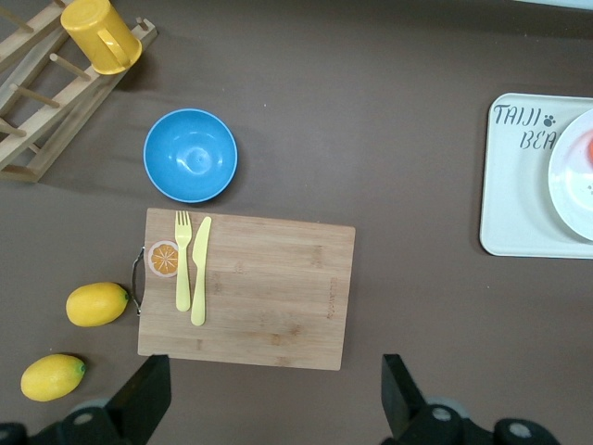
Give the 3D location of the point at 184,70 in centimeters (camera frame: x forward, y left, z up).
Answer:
(56.0, 18.0, 24.4)

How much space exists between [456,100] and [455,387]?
1.582 feet

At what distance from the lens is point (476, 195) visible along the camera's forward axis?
593mm

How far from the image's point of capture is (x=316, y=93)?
0.572m

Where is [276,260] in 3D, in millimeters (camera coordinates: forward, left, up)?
(573, 37, -55)

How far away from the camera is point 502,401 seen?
2.022 ft

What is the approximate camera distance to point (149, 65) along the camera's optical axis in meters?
0.557

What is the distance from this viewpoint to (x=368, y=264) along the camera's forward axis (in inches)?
23.33

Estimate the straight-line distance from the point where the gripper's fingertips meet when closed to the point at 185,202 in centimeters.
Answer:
40.7

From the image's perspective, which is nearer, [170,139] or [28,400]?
[170,139]

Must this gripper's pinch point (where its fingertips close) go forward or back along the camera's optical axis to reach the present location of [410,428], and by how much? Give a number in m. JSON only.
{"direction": "back", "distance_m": 0.066}

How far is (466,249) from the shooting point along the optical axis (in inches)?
23.55

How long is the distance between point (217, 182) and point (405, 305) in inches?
14.42

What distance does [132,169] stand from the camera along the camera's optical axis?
0.566 metres

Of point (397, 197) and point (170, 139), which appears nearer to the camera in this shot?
point (170, 139)

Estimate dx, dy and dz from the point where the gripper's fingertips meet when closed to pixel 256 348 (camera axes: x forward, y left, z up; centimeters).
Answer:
(41.8, 6.0, -13.5)

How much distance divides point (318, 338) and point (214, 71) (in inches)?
18.01

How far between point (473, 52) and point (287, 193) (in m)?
0.380

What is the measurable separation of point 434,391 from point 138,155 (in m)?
0.628

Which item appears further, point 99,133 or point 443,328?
point 443,328

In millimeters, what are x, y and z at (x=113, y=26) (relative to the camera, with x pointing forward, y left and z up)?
(454, 237, 255)

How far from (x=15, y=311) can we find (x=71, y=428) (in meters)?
0.621

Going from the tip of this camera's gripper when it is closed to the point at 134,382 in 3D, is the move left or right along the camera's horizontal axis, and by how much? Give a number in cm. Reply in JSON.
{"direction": "left", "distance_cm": 4.8}

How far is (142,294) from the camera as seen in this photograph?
57.8 cm

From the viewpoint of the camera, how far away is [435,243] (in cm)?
59.5
